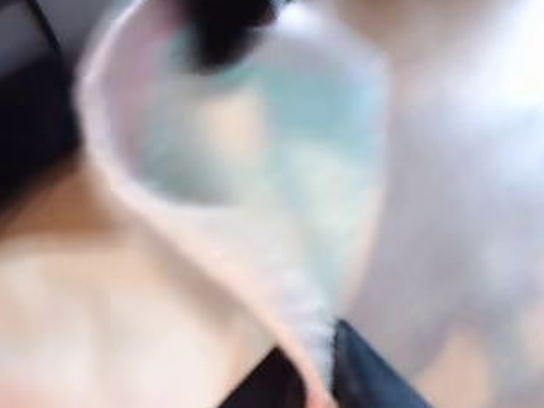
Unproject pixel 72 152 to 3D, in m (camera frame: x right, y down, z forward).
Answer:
(-0.134, -0.035, 0.545)

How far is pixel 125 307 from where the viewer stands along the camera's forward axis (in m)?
0.422

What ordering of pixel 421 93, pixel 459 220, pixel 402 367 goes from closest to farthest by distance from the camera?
pixel 402 367
pixel 459 220
pixel 421 93

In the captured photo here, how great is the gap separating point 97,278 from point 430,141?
20.1 centimetres

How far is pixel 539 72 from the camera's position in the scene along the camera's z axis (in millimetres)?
473

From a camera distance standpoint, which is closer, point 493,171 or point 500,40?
point 493,171

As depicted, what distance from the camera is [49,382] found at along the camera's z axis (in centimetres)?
39.7

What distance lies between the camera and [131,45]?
197 mm

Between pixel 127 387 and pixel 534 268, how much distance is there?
0.195m

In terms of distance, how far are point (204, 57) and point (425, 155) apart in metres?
0.257

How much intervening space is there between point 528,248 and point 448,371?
0.250 feet

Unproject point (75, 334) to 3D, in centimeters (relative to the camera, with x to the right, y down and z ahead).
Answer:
(-10.0, 6.6, 41.7)

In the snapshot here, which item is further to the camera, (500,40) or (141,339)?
(500,40)

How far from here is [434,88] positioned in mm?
492

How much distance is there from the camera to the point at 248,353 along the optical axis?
375mm

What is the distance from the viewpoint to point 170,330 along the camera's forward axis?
1.314 feet

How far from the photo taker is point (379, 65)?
52.9cm

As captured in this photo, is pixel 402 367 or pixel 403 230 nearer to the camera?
pixel 402 367

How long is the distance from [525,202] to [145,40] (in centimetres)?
25.4

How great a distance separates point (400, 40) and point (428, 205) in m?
0.173

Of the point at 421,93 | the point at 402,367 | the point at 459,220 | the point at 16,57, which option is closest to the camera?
the point at 402,367

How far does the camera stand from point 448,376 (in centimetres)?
33.5

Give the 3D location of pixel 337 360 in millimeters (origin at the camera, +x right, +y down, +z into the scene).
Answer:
(10, 23, 117)
